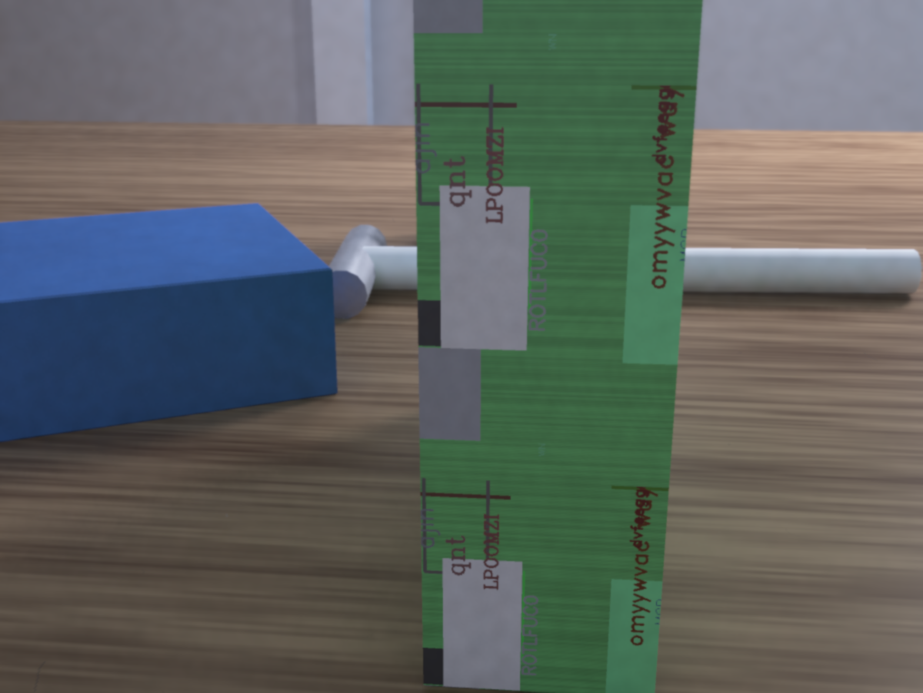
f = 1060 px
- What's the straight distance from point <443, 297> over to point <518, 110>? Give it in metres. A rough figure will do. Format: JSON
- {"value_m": 0.04}
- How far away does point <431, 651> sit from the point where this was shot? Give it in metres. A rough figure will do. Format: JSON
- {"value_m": 0.27}
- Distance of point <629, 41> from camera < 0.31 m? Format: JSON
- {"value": true}
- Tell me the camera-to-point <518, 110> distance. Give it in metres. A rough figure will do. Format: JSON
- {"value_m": 0.22}
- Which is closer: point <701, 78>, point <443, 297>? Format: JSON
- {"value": "point <443, 297>"}
